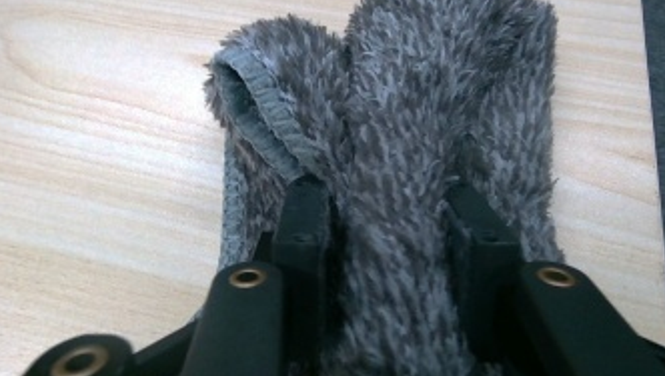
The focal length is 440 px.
estimated 3D distance, the spot at column 405, row 111 to the spot at column 149, row 79 (millimetres) ... 95
dist the fuzzy grey cloth at pixel column 417, row 111 to the spot at column 361, row 91 (millimetres) ... 13
the spot at column 149, row 79 distance from lens (millimetres) ... 143
the fuzzy grey cloth at pixel column 417, row 111 camera range (millimetres) ... 89
the spot at column 373, row 277 z distance from camera (millimetres) ... 78
range to the spot at column 597, row 35 (millimetres) ... 146
